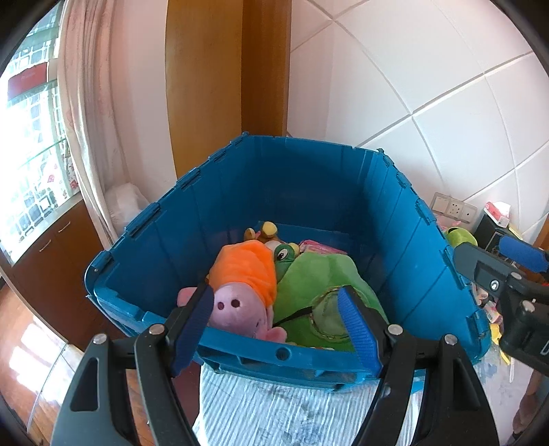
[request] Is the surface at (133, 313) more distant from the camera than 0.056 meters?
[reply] yes
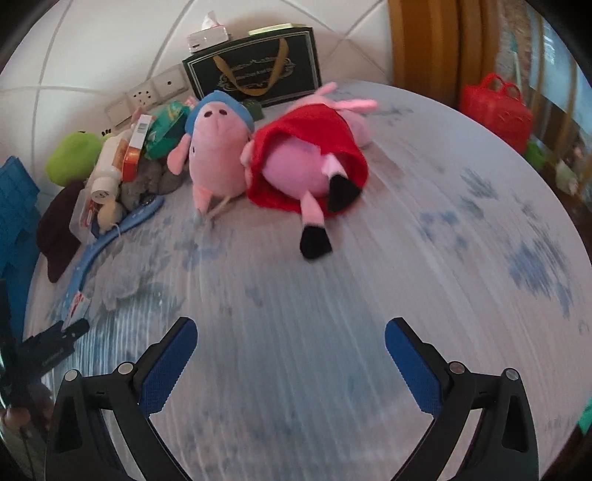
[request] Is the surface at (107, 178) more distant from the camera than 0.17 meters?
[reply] yes
